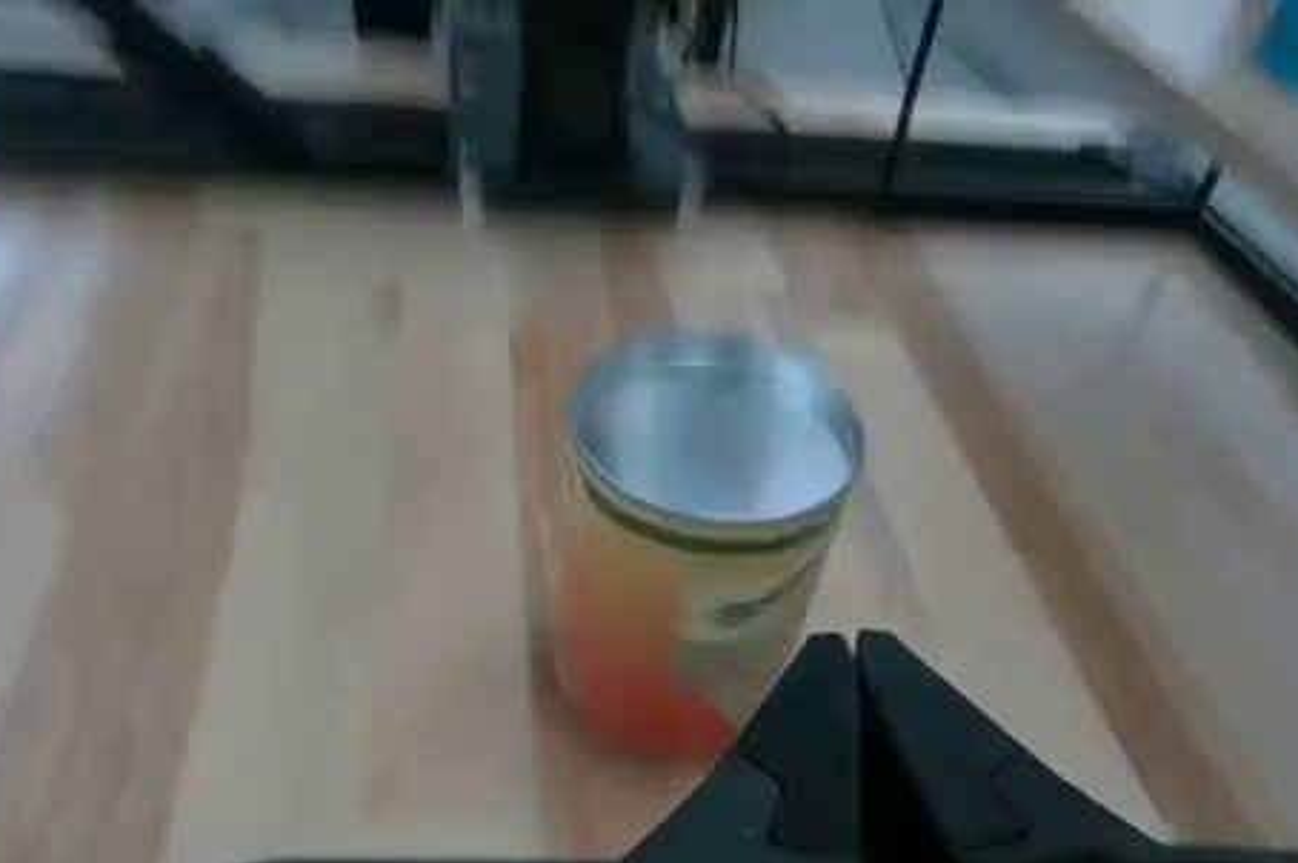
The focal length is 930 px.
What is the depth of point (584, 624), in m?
0.235
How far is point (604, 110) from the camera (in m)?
0.449
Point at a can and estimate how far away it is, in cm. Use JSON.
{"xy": [716, 438], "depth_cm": 21.0}
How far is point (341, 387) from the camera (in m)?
0.344
